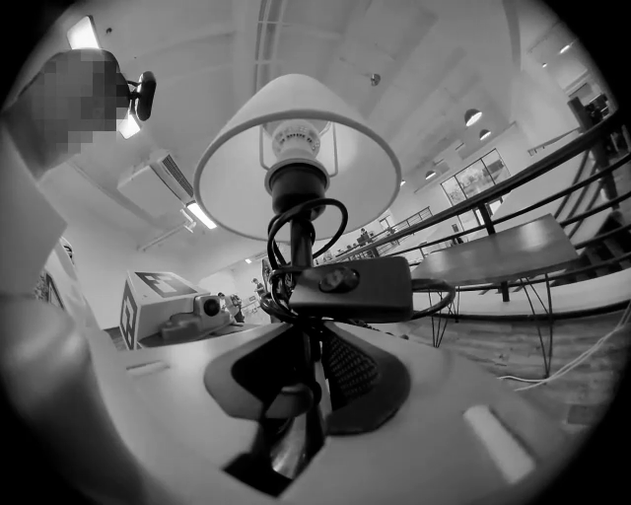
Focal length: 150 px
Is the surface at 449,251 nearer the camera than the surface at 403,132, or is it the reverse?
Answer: the surface at 449,251
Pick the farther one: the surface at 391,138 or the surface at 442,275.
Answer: the surface at 391,138
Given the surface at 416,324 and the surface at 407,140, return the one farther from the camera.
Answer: the surface at 407,140
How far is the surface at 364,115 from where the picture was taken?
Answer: 2.61 m
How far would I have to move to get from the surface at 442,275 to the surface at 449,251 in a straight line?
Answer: 0.41 m
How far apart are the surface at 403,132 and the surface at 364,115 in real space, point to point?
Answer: 1.77 m
